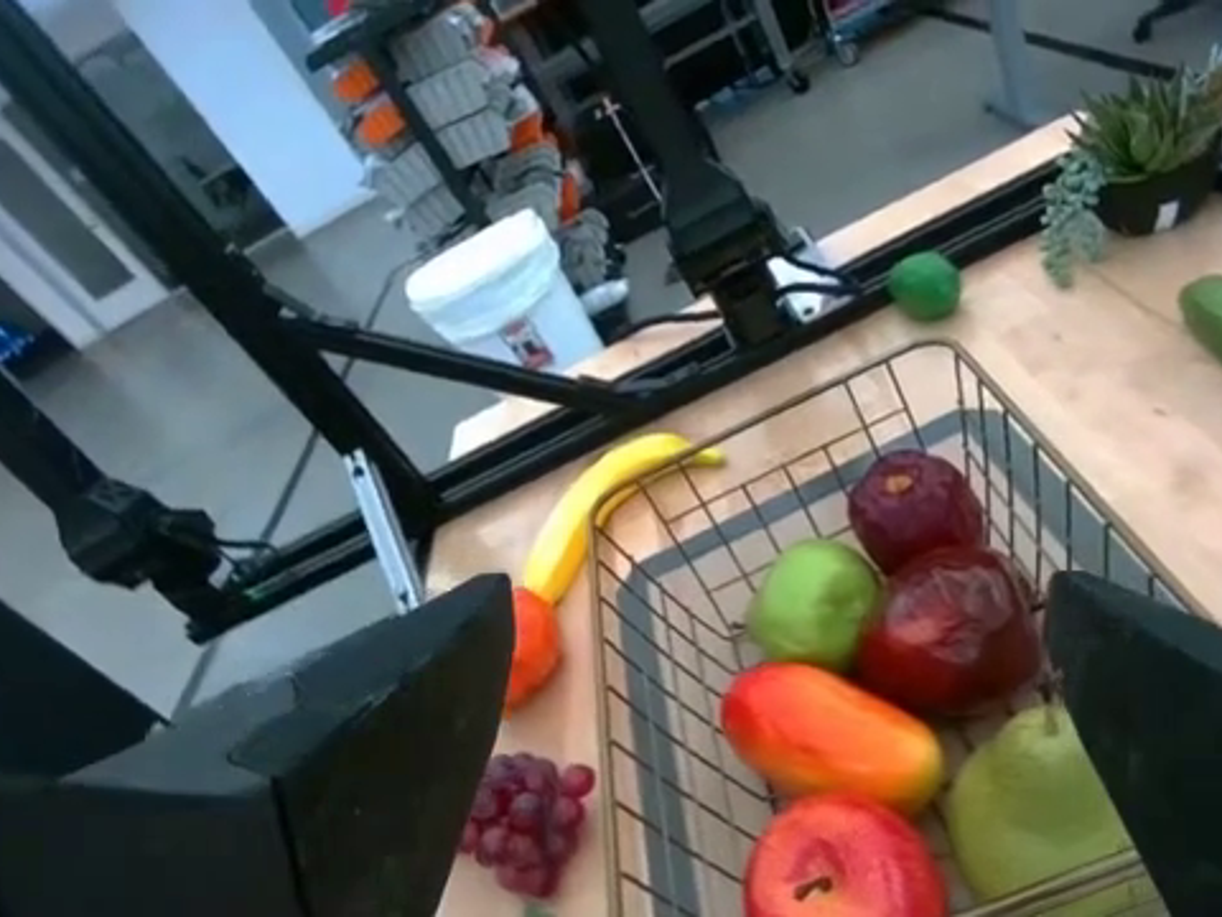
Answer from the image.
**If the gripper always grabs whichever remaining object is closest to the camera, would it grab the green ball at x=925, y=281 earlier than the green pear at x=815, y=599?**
no

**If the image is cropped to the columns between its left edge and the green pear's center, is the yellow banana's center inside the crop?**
yes

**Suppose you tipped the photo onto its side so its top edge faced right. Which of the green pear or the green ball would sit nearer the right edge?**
the green ball

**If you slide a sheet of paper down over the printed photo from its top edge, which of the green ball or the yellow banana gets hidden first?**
the green ball

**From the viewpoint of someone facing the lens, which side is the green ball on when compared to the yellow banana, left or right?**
left

